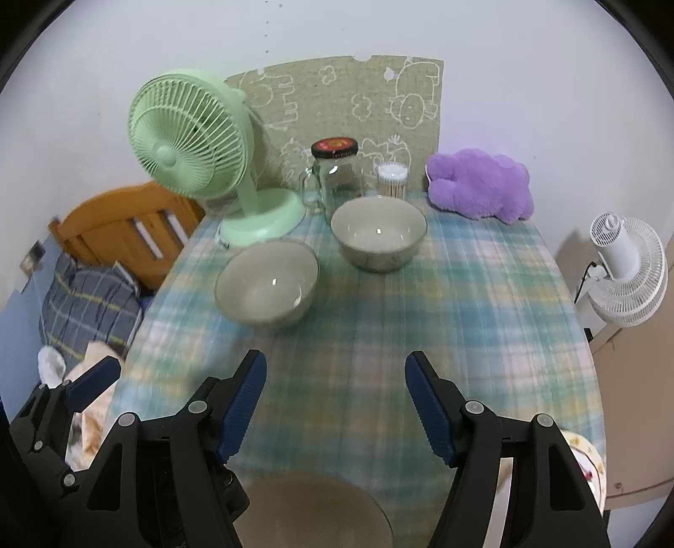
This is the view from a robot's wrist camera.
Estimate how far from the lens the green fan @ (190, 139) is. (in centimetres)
About 23.8 cm.
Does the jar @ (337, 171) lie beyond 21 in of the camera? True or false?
False.
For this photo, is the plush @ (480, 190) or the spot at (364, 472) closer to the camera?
The spot at (364, 472).
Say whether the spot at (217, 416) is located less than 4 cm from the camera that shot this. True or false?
False.
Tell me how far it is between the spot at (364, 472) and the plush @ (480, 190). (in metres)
About 0.456 m.
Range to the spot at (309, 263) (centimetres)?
About 30.5 cm.
